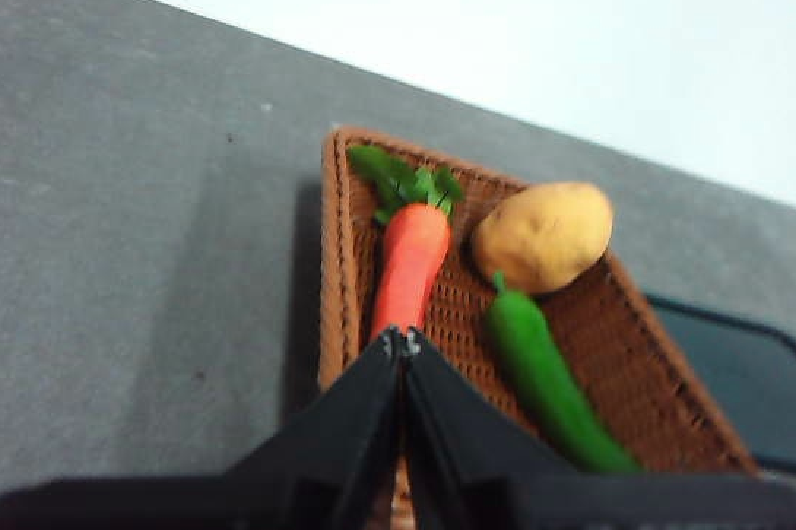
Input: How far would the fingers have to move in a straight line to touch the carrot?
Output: From the end effector fingertips to the carrot it is 229 mm.
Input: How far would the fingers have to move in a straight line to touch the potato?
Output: From the end effector fingertips to the potato it is 283 mm.
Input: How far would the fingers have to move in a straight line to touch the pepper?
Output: From the end effector fingertips to the pepper it is 226 mm.
